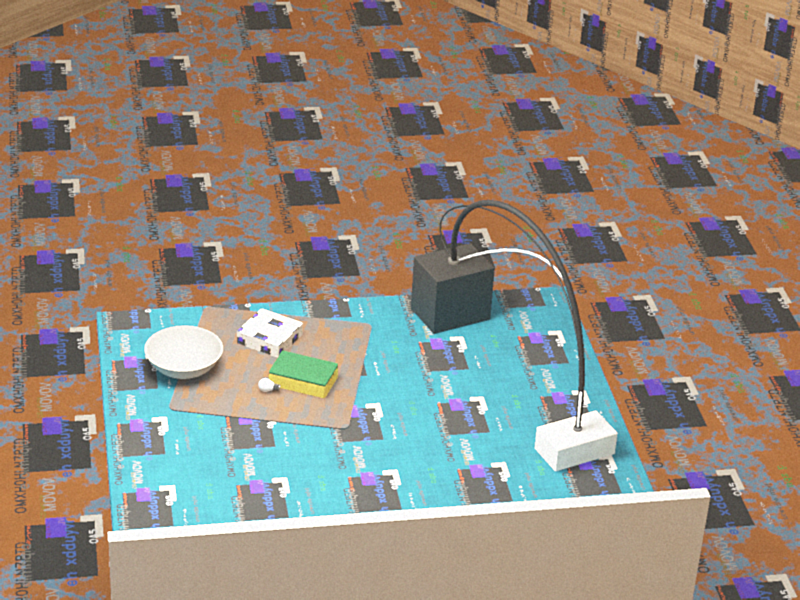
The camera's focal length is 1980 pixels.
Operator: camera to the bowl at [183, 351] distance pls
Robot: Approximately 3.49 meters
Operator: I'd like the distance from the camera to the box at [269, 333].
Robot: Approximately 3.51 meters
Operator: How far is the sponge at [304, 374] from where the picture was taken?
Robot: Approximately 3.41 meters
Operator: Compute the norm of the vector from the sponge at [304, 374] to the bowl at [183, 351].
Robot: Approximately 0.24 meters
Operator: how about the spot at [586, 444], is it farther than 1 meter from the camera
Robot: Yes
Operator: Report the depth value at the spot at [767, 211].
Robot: Approximately 5.81 meters
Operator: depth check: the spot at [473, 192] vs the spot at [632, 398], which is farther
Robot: The spot at [473, 192]
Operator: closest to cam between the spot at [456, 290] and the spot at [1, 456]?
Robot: The spot at [456, 290]
